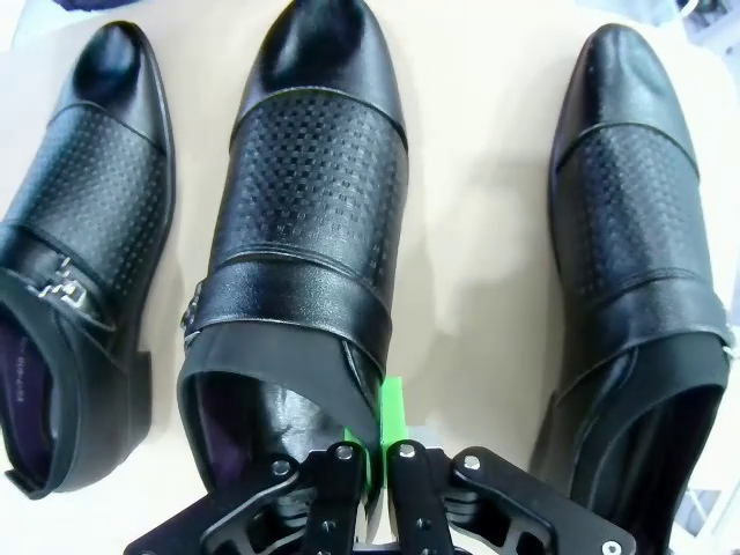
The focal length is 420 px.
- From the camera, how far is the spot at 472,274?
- 20.5 centimetres.
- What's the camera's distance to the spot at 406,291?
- 20.9 centimetres.
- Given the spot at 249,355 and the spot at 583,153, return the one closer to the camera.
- The spot at 249,355.
